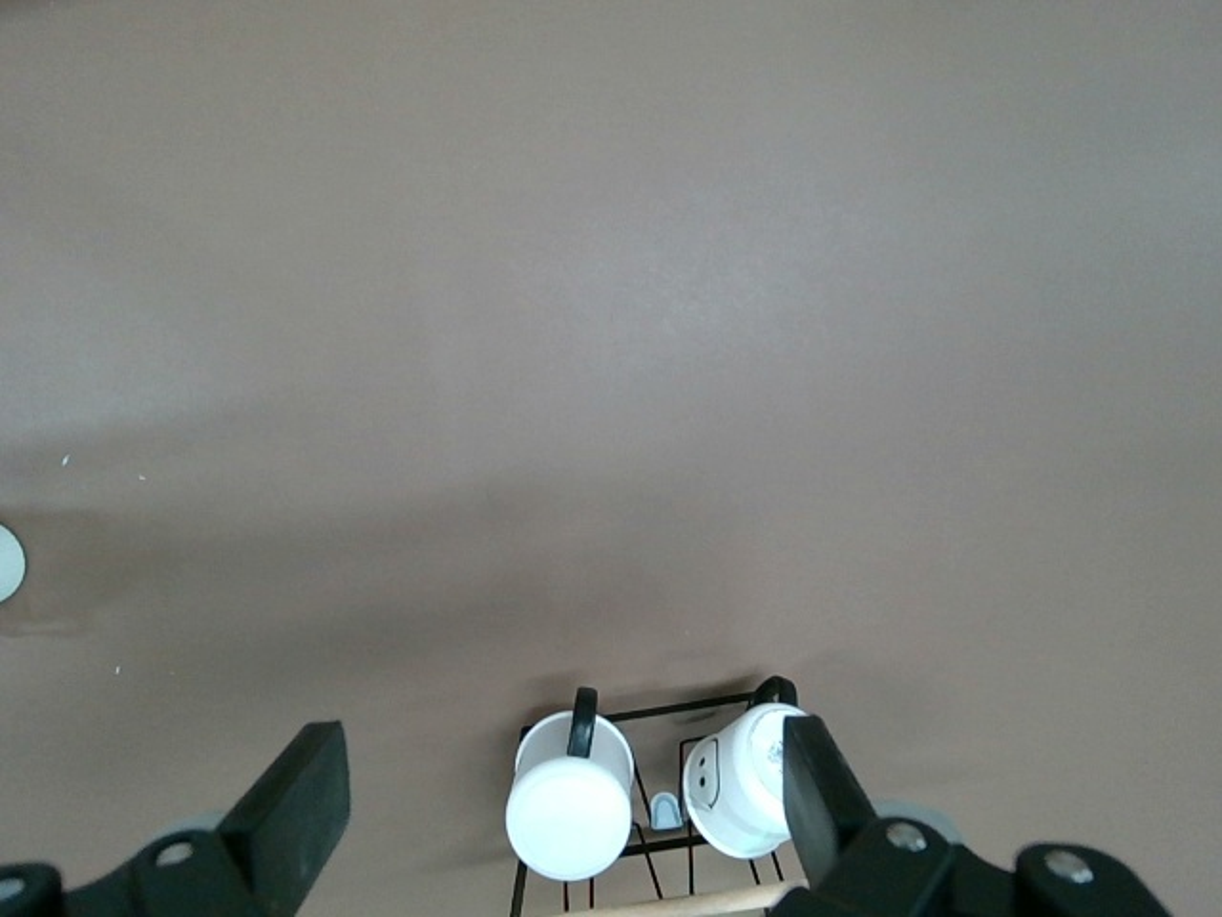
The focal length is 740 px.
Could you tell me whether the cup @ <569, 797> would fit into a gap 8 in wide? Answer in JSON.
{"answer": true}
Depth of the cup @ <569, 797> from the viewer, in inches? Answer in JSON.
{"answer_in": 20.8}
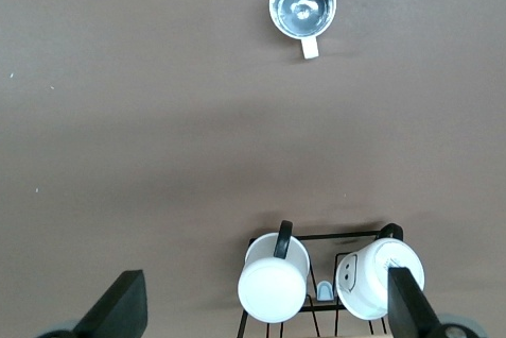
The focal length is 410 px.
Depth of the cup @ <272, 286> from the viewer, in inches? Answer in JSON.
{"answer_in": 21.3}
